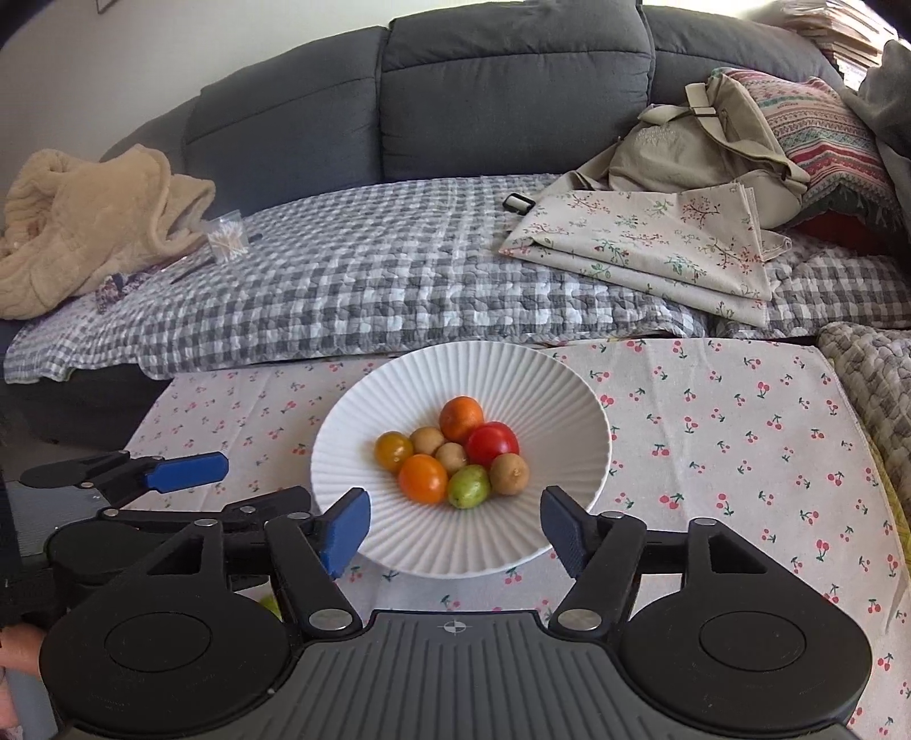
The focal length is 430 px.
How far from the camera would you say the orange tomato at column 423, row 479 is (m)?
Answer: 0.286 meters
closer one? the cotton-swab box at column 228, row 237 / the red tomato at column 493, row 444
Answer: the red tomato
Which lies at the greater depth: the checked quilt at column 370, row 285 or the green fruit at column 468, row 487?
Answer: the checked quilt
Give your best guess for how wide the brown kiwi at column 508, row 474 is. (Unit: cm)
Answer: 2.7 centimeters
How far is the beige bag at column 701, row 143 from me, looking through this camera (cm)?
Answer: 49.9 centimeters
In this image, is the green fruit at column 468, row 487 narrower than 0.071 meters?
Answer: yep
